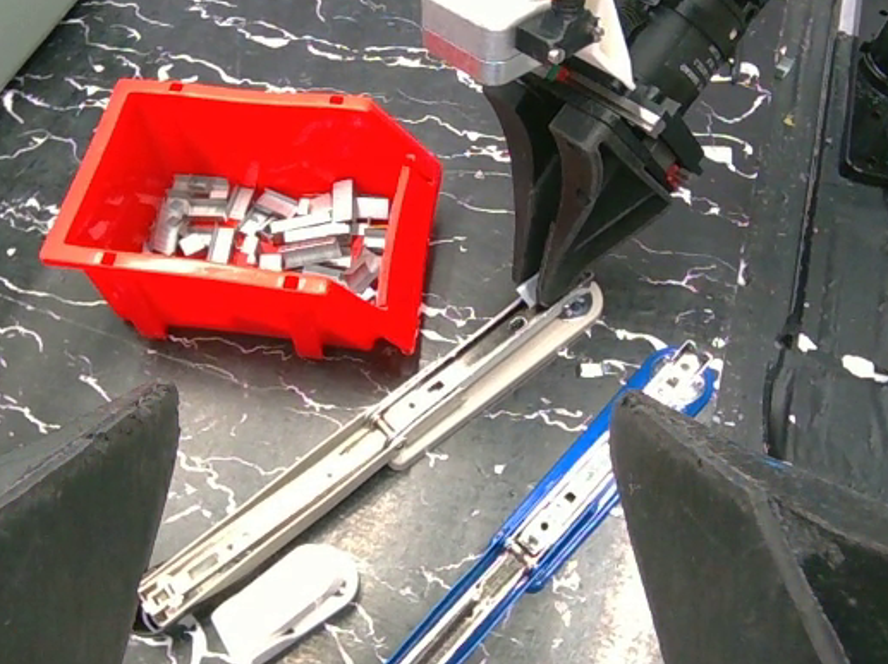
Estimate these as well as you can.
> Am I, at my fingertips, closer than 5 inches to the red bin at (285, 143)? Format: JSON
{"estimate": false}
